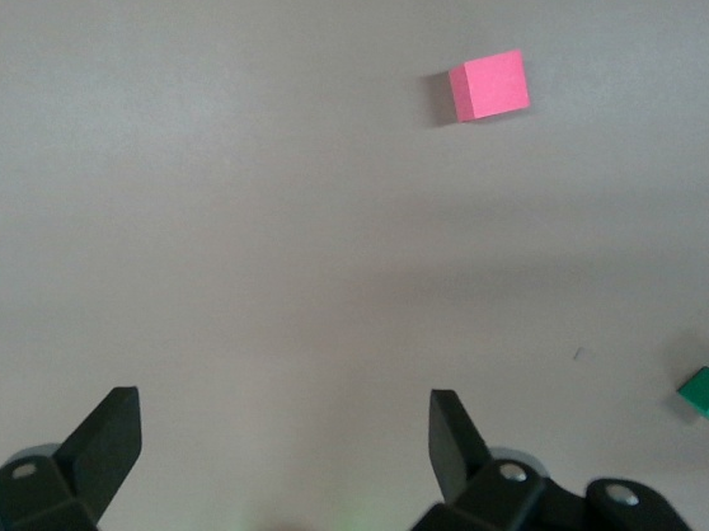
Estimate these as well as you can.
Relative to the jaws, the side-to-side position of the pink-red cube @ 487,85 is 18.8 cm to the right.
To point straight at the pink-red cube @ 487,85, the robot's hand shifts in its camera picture up.
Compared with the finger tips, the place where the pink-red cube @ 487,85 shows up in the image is higher.
